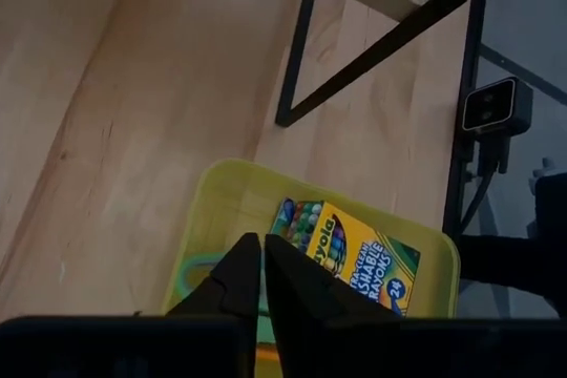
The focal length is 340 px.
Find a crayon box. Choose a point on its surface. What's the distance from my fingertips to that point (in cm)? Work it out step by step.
Where the fingertips would meet: at (266, 252), depth ≈ 11.0 cm
Crayon box: at (348, 252), depth ≈ 25.3 cm
Forward = object depth - fingertip depth = 25.3 - 11.0 = 14.3 cm
Right of the fingertips ≈ 7.4 cm
Down from the fingertips ≈ 2.5 cm
Distance = √(forward² + right² + down²) = √(14.3² + 7.4² + 2.5²) = 16.3 cm
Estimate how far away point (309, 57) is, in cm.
30.4
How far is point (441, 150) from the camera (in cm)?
33.9
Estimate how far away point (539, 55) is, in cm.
40.6
